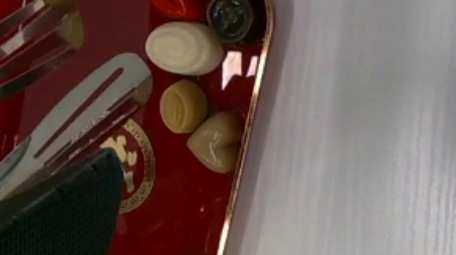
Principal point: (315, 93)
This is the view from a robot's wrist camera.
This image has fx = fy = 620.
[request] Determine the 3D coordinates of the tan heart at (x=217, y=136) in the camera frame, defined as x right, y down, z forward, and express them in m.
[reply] (-0.047, 0.021, 0.293)
